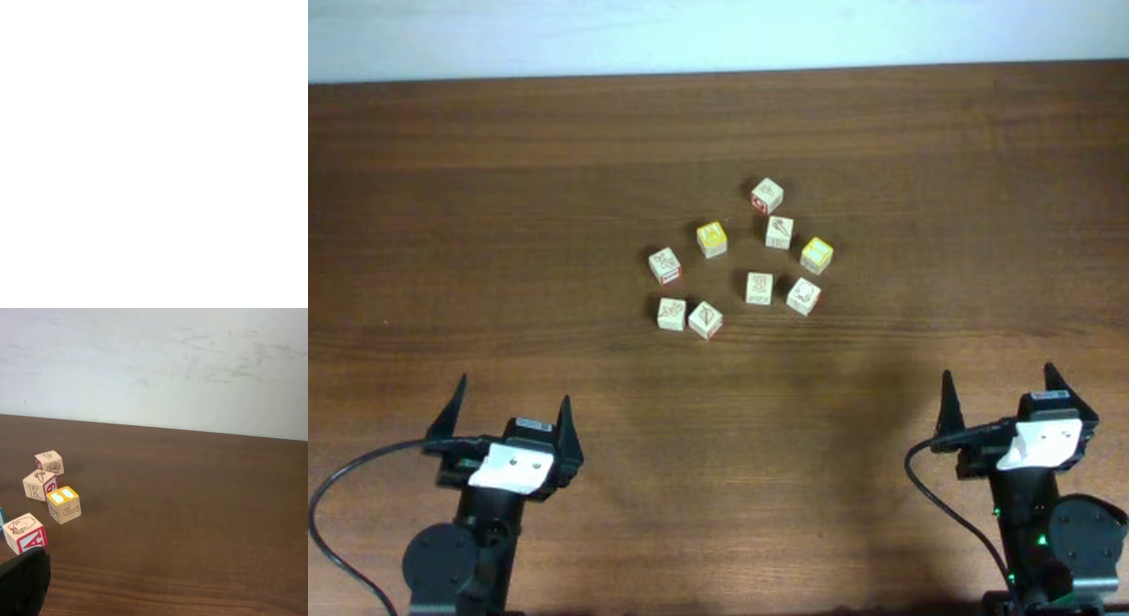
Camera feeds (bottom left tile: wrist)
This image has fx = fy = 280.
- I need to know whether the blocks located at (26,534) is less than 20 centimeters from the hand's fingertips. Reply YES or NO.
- NO
